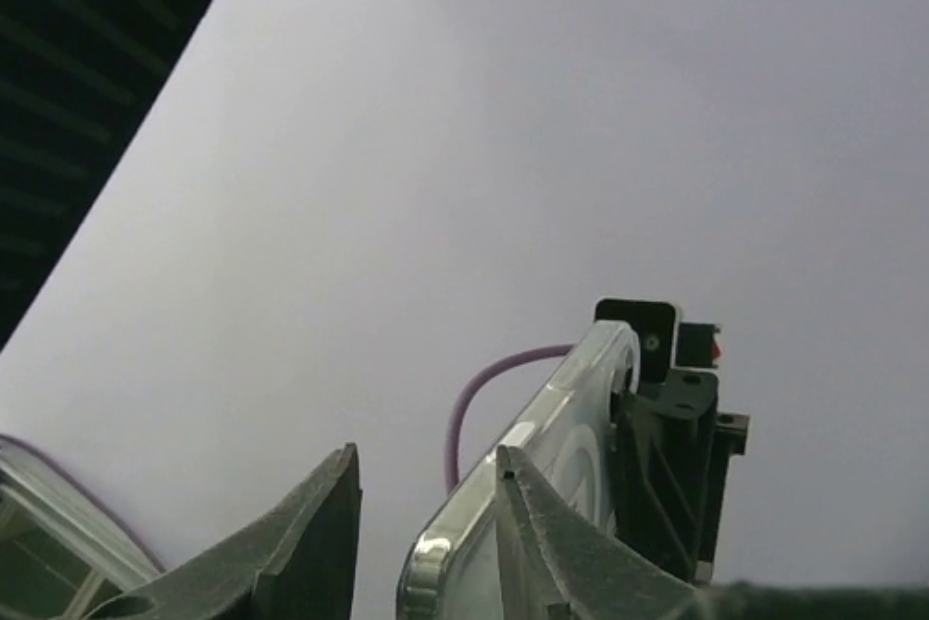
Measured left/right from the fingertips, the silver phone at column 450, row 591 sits 0.005 metres to the right.
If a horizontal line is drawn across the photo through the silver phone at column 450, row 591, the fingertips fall above it.
